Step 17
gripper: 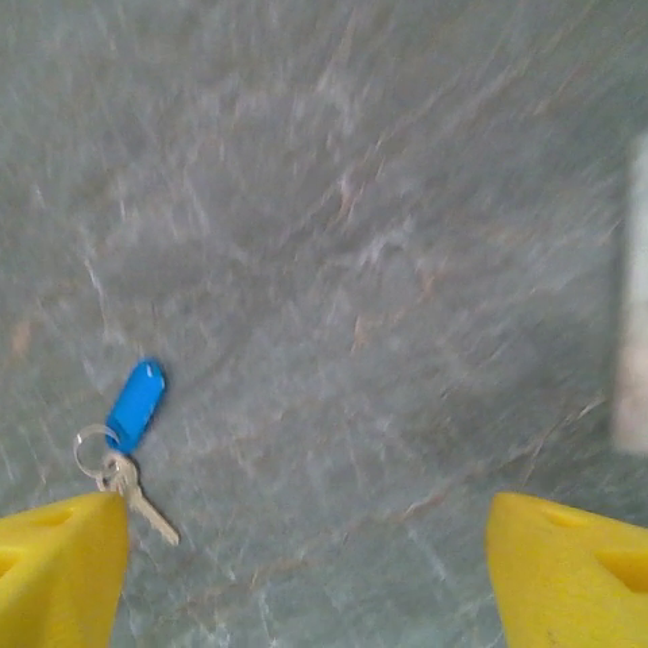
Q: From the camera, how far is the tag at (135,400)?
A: 24.6 cm
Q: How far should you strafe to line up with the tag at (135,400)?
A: left by 8.0 cm
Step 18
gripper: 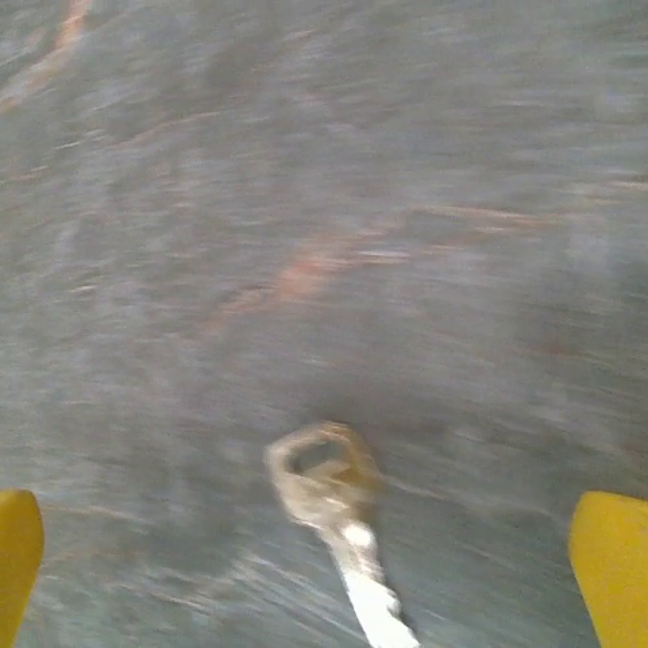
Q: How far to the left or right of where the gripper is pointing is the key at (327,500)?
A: right by 0.5 cm
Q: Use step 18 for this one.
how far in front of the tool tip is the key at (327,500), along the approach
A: 2.3 cm
